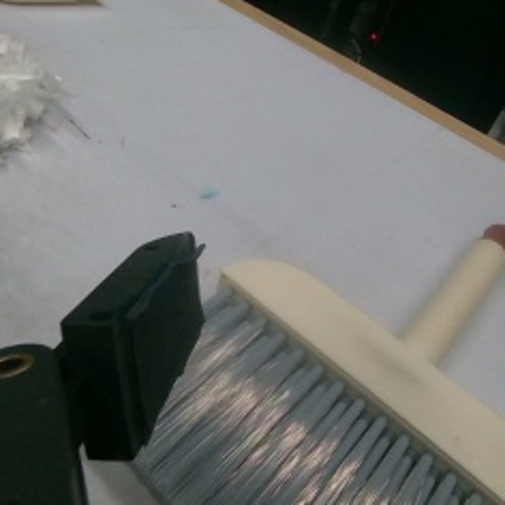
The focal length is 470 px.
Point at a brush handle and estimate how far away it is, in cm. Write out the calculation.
Location: (435, 328)
Edges: (447, 279), (478, 302)
Span in pixels = √((478 − 447)² + (302 − 279)²) = 39 px
Physical span ≈ 2.0 cm
Depth = focal length × physical span ÷ span in pixels = 470 × 2.0 ÷ 39 = 24.1 cm
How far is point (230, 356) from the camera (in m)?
0.176
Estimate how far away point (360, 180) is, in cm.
32.1
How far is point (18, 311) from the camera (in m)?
0.171
